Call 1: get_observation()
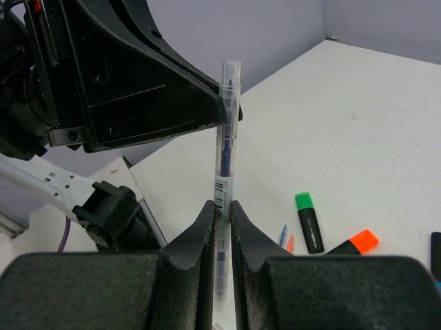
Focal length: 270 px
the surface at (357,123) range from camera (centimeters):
55.5
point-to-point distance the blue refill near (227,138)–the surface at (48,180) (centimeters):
38.7
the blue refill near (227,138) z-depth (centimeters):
12.6
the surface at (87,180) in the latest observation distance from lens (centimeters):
41.9
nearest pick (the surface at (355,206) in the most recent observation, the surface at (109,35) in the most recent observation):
surface at (109,35) in the most recent observation
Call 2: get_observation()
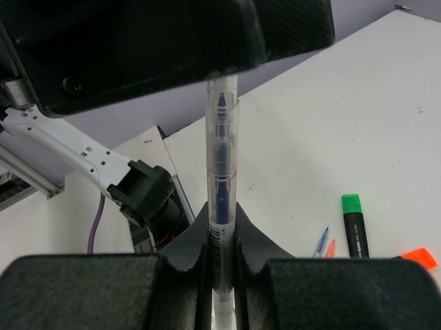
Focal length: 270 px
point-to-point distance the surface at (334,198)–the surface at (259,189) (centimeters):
12.9
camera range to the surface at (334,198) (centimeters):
44.0
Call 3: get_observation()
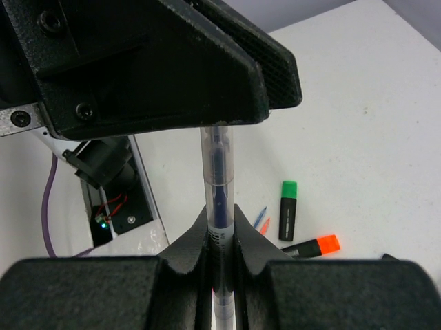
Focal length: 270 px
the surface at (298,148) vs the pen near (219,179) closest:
pen near (219,179)
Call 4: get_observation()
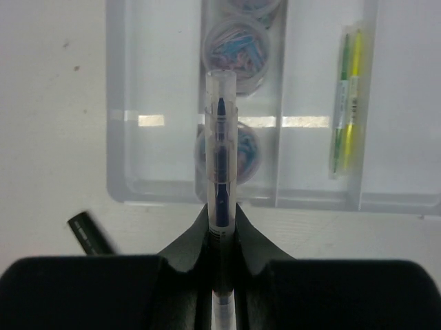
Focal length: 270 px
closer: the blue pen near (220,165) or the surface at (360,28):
blue pen near (220,165)
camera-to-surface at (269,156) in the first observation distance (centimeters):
56.9
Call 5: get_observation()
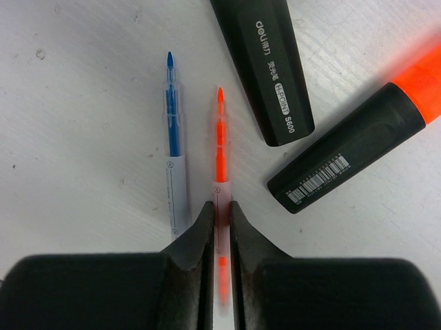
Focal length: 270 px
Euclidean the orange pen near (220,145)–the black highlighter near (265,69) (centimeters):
4.3
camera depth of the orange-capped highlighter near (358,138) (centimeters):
12.1
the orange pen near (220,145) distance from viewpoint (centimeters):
13.4
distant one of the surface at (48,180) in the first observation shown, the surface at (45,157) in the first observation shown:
surface at (45,157) in the first observation shown
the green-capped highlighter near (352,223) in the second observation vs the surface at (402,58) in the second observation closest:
green-capped highlighter near (352,223) in the second observation
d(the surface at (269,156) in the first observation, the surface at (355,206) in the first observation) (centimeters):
19.8
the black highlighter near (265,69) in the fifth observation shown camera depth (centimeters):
10.8
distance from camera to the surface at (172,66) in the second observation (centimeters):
7.2
